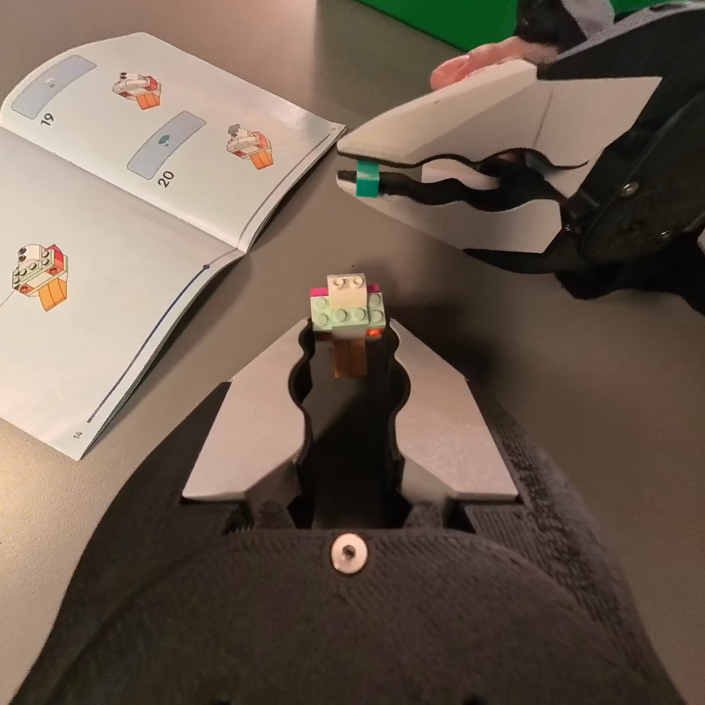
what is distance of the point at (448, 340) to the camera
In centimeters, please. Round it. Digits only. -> 17
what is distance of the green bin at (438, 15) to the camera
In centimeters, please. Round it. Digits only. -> 25
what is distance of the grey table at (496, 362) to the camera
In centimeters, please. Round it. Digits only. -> 16
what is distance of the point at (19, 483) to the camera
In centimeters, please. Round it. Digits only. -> 12
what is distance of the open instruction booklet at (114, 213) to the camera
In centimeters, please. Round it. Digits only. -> 16
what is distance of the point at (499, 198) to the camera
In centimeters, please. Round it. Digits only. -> 13
